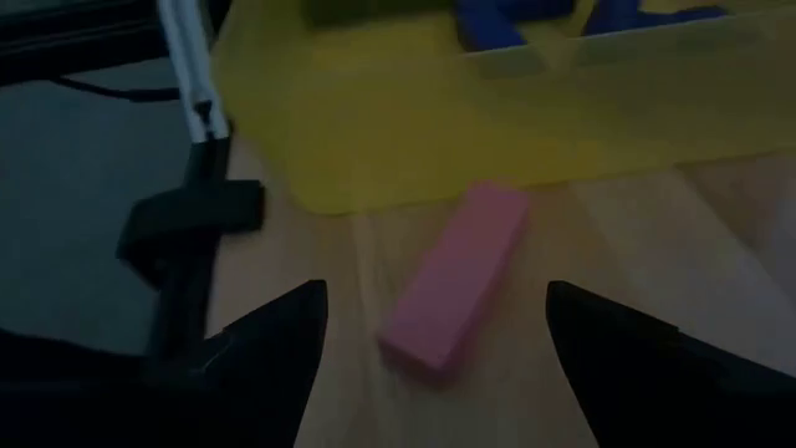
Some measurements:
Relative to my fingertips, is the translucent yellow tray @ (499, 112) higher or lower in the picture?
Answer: higher
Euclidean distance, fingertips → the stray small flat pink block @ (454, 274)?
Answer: 3.1 cm
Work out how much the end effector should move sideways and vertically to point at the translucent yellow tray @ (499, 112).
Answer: 2.3 cm to the right and 4.3 cm up
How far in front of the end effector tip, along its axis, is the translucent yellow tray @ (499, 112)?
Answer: 5.0 cm
